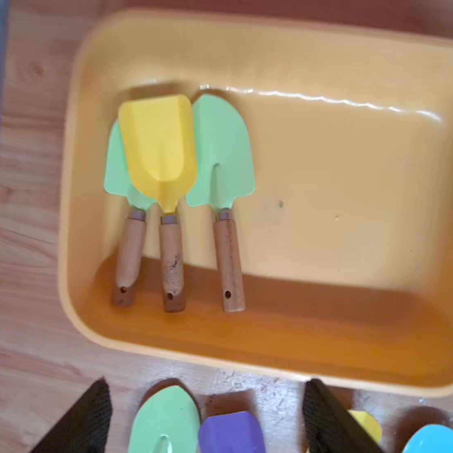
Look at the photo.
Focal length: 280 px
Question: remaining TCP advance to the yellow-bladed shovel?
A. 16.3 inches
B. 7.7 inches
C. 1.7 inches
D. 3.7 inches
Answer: B.

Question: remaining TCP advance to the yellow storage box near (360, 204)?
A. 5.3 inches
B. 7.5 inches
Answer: B.

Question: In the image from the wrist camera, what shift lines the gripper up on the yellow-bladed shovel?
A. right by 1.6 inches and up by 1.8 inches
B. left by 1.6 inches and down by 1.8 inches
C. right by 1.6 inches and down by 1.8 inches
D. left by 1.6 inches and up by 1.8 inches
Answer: D.

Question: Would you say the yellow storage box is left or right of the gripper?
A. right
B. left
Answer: A.

